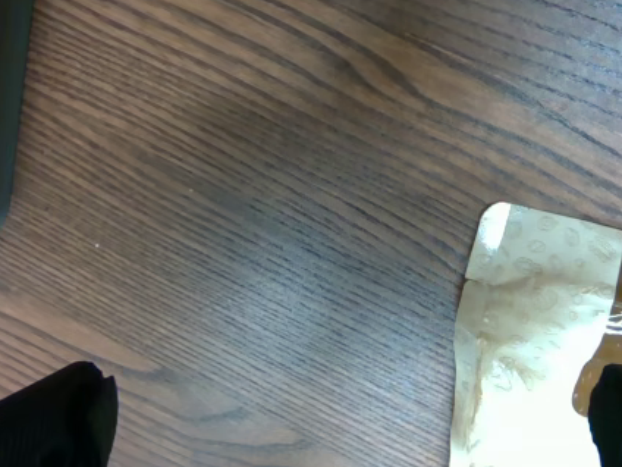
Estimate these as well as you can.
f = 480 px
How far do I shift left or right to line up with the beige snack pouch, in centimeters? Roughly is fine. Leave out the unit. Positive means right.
8
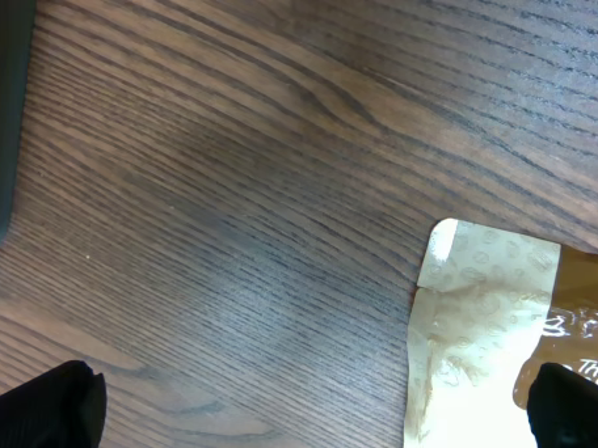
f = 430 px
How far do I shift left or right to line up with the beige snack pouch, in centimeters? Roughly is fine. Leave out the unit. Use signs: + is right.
8
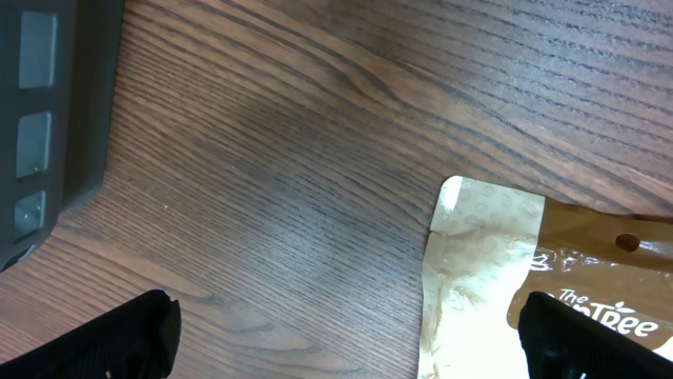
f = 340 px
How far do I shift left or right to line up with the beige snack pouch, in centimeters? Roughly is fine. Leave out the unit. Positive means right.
8
